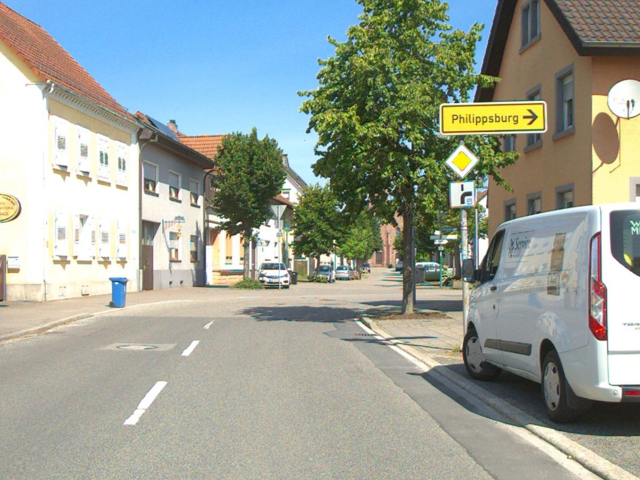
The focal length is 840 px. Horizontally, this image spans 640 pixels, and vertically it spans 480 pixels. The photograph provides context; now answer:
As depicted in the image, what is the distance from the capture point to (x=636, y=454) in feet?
22.3

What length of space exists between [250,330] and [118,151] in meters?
19.0

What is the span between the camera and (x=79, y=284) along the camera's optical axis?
31414 millimetres

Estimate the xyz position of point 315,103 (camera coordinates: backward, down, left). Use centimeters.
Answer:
(-2149, -329, 13)

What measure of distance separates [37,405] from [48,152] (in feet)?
71.1

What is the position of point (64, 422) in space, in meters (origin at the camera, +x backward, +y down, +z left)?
(-8.00, 1.67, 2.47)

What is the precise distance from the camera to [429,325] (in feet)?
64.1

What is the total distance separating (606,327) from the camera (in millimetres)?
7168

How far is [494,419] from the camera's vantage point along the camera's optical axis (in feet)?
28.1

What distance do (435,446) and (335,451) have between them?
873 millimetres

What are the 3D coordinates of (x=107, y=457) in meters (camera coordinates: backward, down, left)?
(-6.65, 1.66, 1.71)

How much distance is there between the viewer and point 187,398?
9.61 metres

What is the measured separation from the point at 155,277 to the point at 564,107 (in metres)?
24.3

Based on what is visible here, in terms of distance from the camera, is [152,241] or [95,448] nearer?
[95,448]

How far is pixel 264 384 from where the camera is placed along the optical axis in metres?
10.6

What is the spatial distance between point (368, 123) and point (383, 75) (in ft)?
5.76

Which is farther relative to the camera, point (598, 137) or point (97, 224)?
point (97, 224)

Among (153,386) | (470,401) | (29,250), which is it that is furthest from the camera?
(29,250)

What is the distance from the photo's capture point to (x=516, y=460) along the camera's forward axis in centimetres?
666

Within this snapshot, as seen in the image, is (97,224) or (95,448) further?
(97,224)

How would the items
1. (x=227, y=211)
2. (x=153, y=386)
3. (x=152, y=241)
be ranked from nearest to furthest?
(x=153, y=386) → (x=152, y=241) → (x=227, y=211)

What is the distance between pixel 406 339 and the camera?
16.6 meters

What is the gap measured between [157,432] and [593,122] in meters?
15.5
